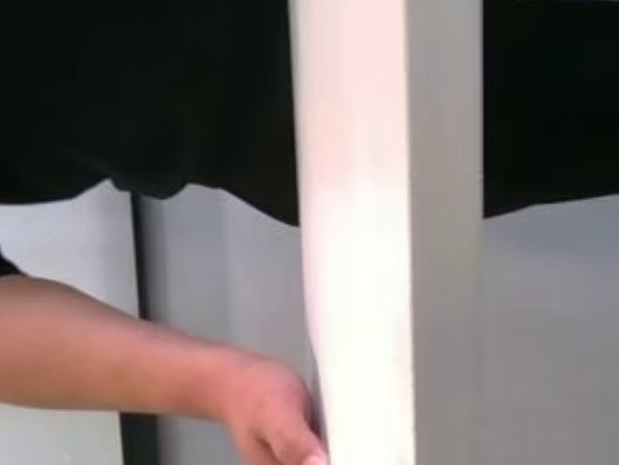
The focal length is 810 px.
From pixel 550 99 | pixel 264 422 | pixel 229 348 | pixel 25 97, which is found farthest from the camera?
pixel 550 99

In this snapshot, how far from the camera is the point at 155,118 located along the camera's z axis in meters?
0.609

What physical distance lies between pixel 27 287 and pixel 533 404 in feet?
3.104

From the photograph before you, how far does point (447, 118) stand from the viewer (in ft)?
0.470

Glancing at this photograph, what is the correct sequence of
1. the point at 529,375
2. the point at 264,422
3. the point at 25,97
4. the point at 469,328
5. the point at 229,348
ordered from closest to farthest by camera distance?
the point at 469,328 < the point at 264,422 < the point at 229,348 < the point at 25,97 < the point at 529,375

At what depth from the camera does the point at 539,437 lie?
1291mm

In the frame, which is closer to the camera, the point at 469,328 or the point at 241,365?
the point at 469,328

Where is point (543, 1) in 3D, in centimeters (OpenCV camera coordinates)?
(20.0, -19.6, 69.2)

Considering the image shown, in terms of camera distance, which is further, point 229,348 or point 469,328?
point 229,348

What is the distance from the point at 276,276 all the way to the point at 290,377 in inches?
30.55

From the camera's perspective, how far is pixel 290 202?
0.709 metres

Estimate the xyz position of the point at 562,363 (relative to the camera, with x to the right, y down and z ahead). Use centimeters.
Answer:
(41.5, 21.4, 128.3)

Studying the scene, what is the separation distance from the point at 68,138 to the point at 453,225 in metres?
0.506

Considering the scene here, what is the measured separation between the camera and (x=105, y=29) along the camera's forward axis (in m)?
0.565

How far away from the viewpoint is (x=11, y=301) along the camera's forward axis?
1.796 feet

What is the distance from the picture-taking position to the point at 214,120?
62.4 cm

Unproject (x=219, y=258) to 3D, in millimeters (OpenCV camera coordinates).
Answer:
(-133, 40, 1222)

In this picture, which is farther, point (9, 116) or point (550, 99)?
point (550, 99)

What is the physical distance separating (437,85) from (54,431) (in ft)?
3.929

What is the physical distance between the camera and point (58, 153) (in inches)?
24.24

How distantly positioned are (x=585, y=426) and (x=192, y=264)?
0.696 m

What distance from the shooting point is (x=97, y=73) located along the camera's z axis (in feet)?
1.892

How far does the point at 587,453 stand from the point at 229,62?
1005mm
